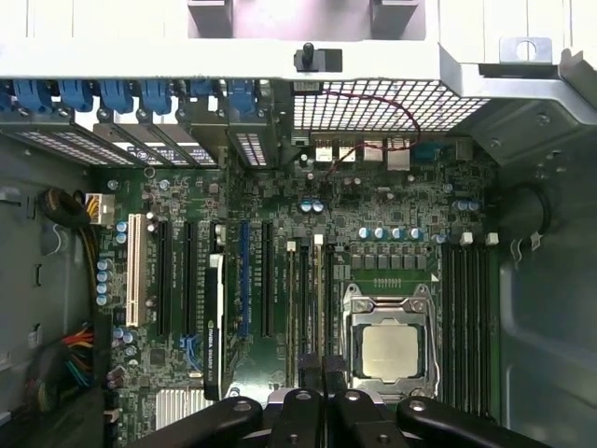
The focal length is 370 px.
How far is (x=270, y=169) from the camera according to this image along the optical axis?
300 mm

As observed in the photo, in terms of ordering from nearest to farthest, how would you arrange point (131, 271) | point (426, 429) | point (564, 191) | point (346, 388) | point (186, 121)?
point (426, 429), point (346, 388), point (186, 121), point (564, 191), point (131, 271)

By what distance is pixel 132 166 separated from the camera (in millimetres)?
292

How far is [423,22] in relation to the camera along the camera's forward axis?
0.323m

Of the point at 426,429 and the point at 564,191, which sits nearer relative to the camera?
the point at 426,429

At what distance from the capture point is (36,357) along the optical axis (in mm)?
229

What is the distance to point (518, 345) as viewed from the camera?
27.7 cm

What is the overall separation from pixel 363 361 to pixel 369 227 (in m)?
0.105

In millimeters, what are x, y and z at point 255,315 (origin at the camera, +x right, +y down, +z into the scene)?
(-33, 69, 294)

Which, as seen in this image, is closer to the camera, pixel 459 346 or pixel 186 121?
pixel 186 121

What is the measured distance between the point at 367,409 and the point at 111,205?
259 mm

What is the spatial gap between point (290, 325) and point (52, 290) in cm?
16.9

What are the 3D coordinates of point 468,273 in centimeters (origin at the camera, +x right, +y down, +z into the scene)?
(13.8, 3.5, 29.5)

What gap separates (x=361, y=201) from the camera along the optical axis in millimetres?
299

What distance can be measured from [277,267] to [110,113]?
6.33 inches

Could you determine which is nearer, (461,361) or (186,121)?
(186,121)

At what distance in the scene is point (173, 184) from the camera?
0.978ft

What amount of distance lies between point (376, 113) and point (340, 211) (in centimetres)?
9.1

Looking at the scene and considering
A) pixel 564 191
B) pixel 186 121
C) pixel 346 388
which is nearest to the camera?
pixel 346 388

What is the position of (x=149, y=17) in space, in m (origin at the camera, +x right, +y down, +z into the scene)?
(-0.130, -0.187, 0.322)

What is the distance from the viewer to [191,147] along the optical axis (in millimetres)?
239

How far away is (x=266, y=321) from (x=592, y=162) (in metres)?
0.234

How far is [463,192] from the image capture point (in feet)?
0.989
